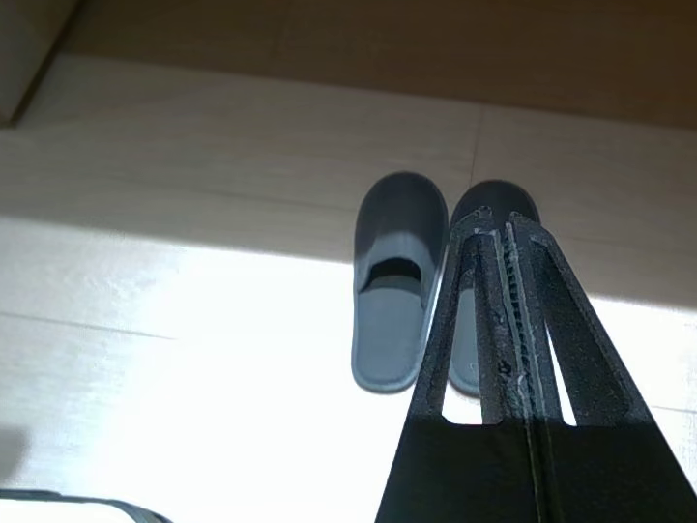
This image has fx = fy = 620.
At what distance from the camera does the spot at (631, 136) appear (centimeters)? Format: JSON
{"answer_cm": 78.6}

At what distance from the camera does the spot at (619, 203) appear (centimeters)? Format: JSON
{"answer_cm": 74.8}

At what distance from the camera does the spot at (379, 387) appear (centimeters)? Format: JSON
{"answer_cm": 68.3}

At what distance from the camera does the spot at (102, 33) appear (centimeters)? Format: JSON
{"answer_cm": 97.0}

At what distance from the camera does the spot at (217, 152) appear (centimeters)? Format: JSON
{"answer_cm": 85.7}

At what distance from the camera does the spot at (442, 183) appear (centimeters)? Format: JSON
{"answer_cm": 79.4}

